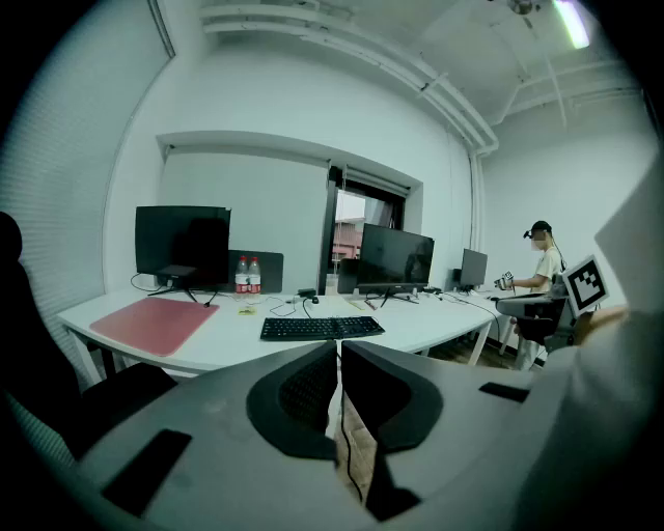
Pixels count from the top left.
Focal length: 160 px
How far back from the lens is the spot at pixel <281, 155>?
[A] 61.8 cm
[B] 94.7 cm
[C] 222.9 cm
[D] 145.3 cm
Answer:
B
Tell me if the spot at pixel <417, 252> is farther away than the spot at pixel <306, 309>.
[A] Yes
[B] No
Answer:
A
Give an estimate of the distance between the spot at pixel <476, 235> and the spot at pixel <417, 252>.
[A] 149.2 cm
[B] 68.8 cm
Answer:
A
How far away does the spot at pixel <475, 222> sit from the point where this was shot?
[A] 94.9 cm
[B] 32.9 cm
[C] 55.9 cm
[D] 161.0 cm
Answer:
D
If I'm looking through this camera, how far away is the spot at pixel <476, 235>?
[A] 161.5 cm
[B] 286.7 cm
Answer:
A
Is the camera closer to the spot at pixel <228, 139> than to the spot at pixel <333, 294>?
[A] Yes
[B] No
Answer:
A
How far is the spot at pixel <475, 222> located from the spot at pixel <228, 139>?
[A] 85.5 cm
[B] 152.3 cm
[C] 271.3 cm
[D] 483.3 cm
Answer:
C
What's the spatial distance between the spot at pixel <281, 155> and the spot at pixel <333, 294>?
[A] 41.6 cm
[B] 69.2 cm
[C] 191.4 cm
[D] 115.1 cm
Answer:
D
